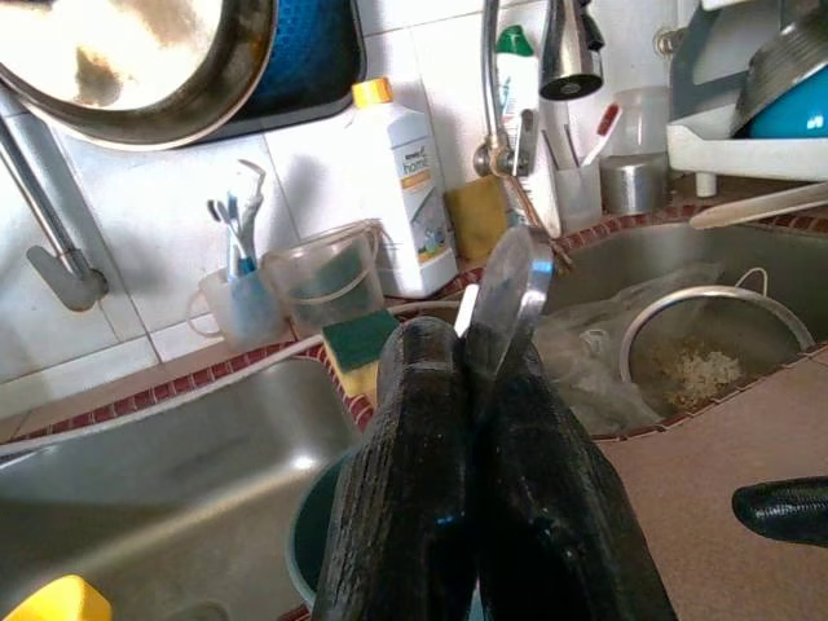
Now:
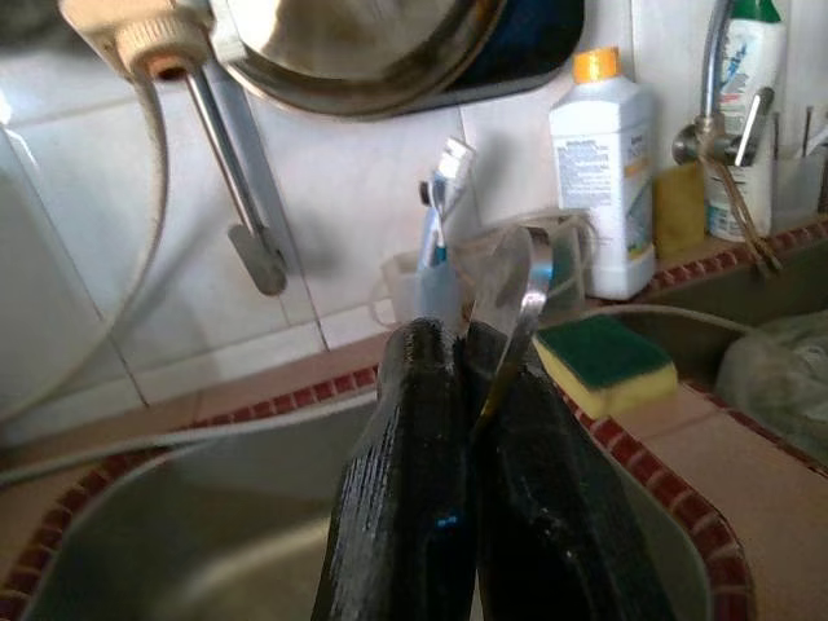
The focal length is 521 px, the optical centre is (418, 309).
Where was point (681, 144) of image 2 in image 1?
[481, 159]
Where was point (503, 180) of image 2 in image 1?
[315, 197]
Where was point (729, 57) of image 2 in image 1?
[501, 85]
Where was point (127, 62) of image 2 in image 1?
out of view
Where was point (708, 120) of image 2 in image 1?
[494, 138]
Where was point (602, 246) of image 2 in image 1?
[396, 251]
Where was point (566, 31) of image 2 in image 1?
[340, 65]
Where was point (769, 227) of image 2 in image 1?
[559, 228]
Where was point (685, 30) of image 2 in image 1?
[468, 62]
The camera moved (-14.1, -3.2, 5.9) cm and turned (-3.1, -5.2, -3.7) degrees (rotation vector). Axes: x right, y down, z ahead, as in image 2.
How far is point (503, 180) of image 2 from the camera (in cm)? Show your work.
In image 1: (315, 197)
Lens distortion: small
Without the rotation = (315, 197) rotated by (3.1, 5.2, 3.7) degrees = (371, 164)
Disparity in x = 371 - 503 = -132 px
Pixels from centre = 371 - 418 = -47 px
Depth = (focal length * move right - pixels from centre * move ahead) / disparity = (521 * (-14.1) - (-47) * 5.9) / (-132) = (-7346.1 - (-277.3)) / (-132) = -7068.8 / (-132) = 53.6 cm
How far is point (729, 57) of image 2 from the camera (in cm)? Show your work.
In image 1: (501, 85)
Lens distortion: small
Without the rotation = (501, 85) rotated by (3.1, 5.2, 3.7) degrees = (569, 53)
Disparity in x = 569 - 729 = -160 px
Pixels from centre = 569 - 418 = 151 px
Depth = (focal length * move right - pixels from centre * move ahead) / disparity = (521 * (-14.1) - 151 * 5.9) / (-160) = (-7346.1 - 890.9) / (-160) = -8237 / (-160) = 51.5 cm
